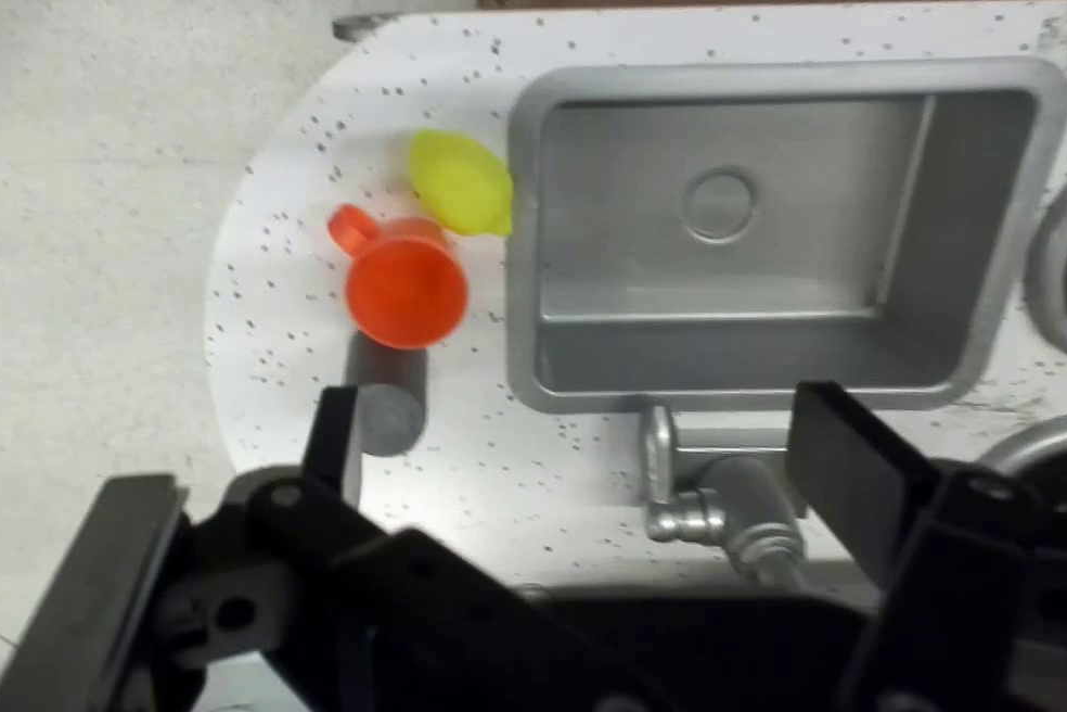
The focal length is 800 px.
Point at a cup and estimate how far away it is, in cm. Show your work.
Location: (408, 284)
Edges: (345, 286), (456, 259)
Apparent size = √((456 - 345)² + (286 - 259)²) = 114 px
Physical size ≈ 5.3 cm
Depth = focal length × physical size / apparent size = 800 × 5.3 / 114 = 37.2 cm
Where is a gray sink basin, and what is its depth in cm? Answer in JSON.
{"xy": [774, 214], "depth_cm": 45.4}
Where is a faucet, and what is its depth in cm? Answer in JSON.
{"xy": [731, 512], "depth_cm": 40.3}
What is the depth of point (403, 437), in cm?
37.4
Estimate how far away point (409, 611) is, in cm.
8.4
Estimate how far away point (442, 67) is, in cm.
35.8
